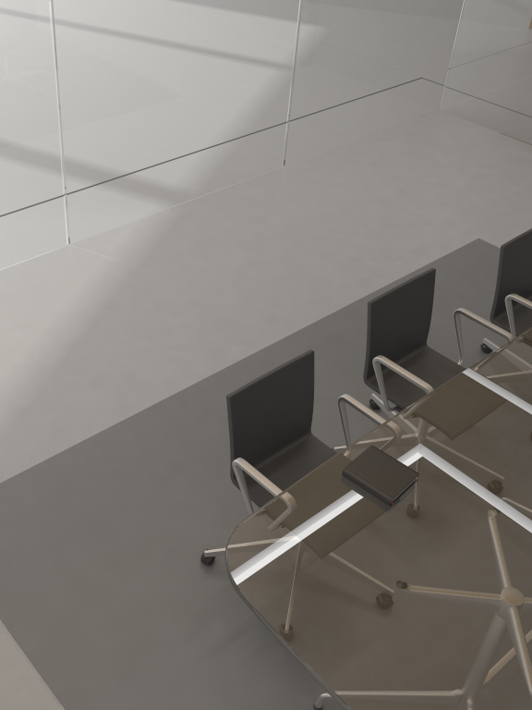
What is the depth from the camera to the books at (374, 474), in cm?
260.9
